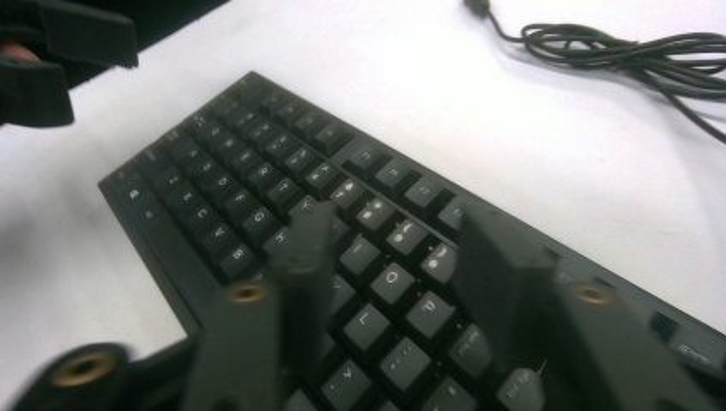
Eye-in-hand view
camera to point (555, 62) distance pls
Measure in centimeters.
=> 23 centimeters
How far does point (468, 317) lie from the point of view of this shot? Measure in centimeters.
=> 13 centimeters
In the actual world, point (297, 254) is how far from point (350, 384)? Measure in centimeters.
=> 7 centimeters
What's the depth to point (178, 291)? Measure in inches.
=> 7 inches
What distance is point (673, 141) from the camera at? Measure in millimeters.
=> 182 millimeters
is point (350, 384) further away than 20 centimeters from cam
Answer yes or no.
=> No
